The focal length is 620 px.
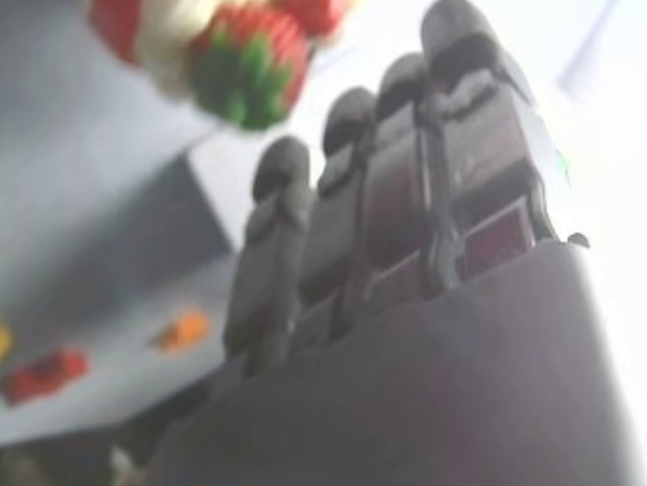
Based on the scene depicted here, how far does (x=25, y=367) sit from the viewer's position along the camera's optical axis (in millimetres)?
431

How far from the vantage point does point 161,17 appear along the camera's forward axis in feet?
0.38

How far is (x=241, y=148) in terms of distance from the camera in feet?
0.87

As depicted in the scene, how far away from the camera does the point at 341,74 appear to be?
267 millimetres

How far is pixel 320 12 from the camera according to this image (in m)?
0.13

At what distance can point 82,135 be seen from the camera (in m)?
0.22

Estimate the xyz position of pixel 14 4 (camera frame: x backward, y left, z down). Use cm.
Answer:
(-15.4, 7.9, -6.1)

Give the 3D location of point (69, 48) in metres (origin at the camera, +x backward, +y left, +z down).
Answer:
(-0.178, 0.075, -0.057)

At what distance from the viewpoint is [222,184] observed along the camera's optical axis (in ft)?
0.86

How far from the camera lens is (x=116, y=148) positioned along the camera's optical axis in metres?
0.24

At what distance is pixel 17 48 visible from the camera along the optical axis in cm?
16.7
